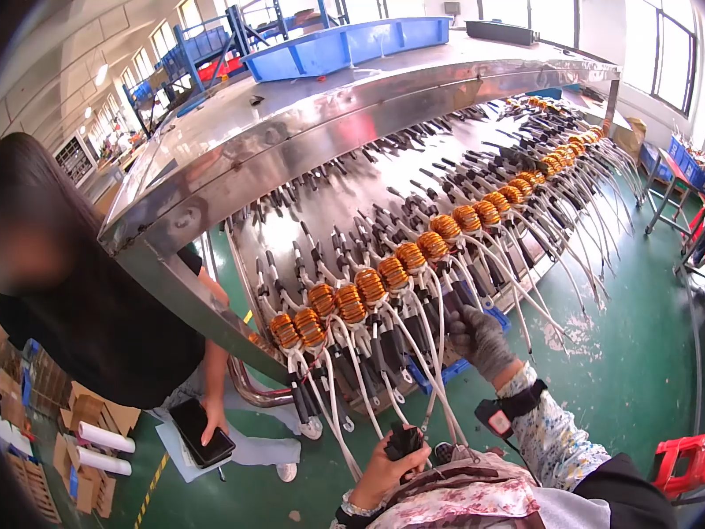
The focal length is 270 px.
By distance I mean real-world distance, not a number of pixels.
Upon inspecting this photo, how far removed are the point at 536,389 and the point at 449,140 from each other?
2.854 ft

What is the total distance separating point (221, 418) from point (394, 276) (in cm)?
43.8

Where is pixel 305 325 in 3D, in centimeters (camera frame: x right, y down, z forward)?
(-8.1, 10.3, 45.0)

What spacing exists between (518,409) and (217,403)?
51.9cm

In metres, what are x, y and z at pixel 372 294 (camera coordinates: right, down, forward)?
(0.034, 0.052, 0.469)

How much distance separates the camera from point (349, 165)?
884 millimetres

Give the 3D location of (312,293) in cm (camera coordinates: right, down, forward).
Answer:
(-7.3, 5.3, 49.2)

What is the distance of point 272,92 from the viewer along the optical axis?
35.5 centimetres

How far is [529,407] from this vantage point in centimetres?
27.0

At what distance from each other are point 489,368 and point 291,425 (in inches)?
46.14

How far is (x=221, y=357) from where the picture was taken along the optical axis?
1.603ft

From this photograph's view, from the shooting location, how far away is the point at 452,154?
820 millimetres

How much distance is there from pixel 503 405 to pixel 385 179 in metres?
0.720

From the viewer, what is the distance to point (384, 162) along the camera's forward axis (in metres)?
0.935

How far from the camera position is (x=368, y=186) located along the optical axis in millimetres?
825

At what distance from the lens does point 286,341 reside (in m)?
0.447

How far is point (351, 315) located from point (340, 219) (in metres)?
0.333

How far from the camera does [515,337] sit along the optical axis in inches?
49.08
